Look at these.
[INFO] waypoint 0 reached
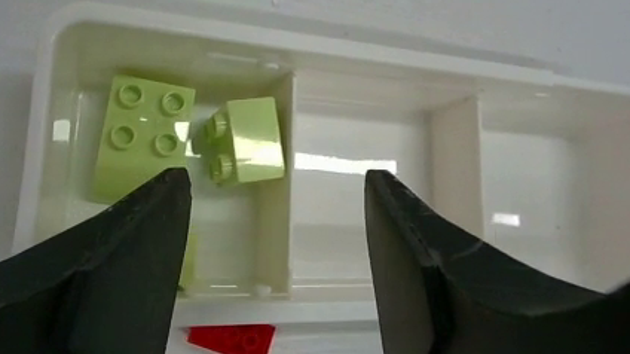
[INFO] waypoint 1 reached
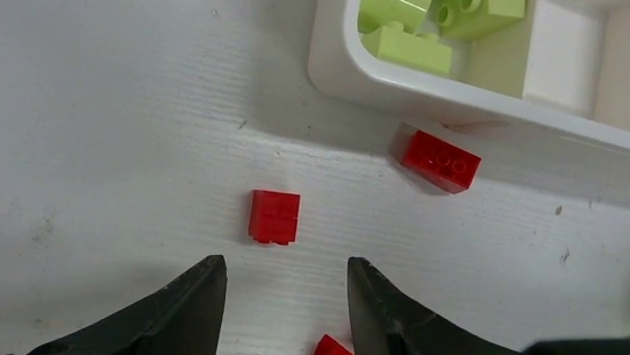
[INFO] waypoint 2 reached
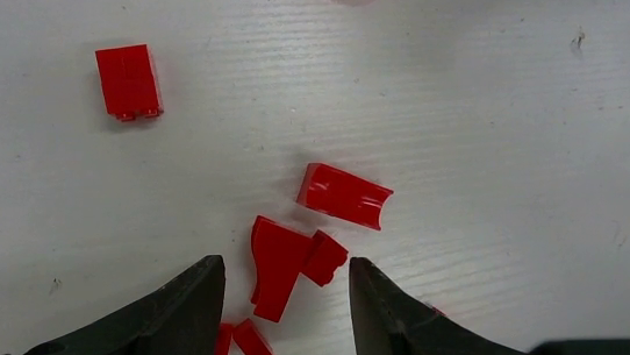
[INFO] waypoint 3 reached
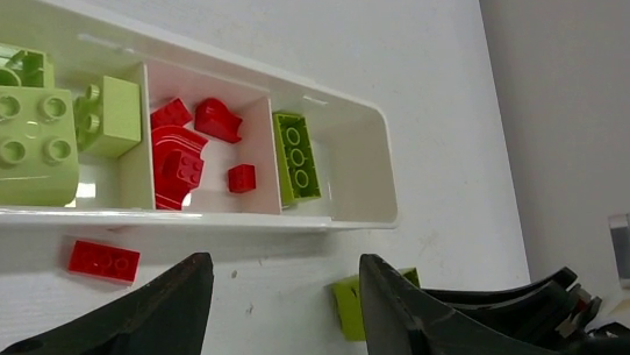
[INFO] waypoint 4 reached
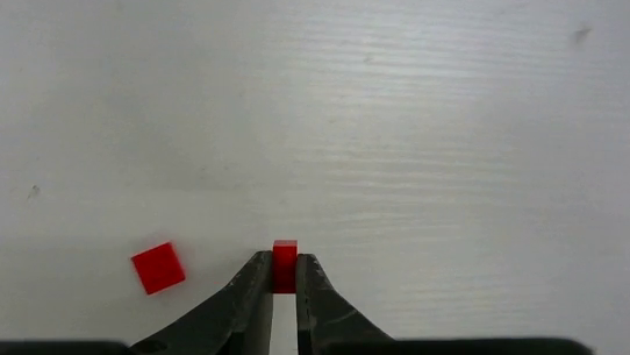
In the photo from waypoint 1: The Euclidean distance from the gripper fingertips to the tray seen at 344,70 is 6.5 centimeters.
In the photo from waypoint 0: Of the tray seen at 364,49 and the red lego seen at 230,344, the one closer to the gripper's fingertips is the tray.
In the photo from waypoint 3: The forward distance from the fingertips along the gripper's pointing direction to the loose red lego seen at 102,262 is 4.4 centimeters.
